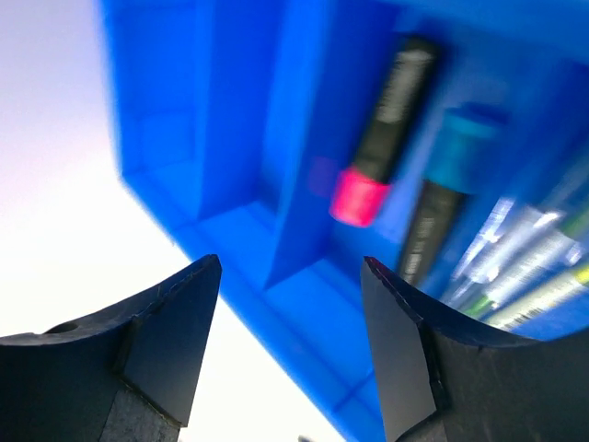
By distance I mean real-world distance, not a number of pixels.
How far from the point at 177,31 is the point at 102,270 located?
1.005 ft

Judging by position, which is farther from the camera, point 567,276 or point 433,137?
point 433,137

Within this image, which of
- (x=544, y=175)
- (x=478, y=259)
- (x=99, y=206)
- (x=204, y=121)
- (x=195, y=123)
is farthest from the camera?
(x=99, y=206)

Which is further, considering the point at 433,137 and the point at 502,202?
the point at 433,137

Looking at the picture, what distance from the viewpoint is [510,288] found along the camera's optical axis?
0.550 ft

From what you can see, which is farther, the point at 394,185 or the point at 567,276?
the point at 394,185

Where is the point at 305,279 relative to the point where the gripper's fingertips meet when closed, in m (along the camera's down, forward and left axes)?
(0.023, 0.097, -0.007)

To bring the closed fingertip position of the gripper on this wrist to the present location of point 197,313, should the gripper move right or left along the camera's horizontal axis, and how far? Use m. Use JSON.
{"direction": "left", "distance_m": 0.029}

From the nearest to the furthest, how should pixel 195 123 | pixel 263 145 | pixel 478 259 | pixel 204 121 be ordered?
pixel 478 259 → pixel 204 121 → pixel 263 145 → pixel 195 123

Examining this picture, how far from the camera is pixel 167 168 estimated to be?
320 mm

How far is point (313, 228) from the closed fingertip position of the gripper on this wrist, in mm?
83

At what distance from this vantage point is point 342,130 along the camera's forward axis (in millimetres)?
190

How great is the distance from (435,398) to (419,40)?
15.1cm

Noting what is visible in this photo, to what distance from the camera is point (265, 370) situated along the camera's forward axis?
41.4 cm

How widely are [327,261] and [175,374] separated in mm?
171

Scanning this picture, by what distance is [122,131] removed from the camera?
27.9cm

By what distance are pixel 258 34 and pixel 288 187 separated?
0.101 metres

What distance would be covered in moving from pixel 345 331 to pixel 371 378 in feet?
0.101

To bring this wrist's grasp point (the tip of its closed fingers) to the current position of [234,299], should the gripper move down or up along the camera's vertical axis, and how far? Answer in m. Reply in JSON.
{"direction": "down", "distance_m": 0.032}

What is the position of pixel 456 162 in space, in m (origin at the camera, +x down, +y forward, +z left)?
(-0.025, 0.159, -0.068)

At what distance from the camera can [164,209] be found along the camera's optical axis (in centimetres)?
27.8

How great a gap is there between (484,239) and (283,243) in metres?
0.107

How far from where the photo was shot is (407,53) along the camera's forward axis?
0.540 ft

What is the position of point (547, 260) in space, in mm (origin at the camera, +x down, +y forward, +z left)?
(18, 153, -104)

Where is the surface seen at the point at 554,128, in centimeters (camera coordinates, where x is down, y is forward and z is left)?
(-3.5, 13.8, -9.8)

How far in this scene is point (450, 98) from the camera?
0.168 m

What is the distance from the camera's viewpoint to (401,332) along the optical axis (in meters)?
0.088
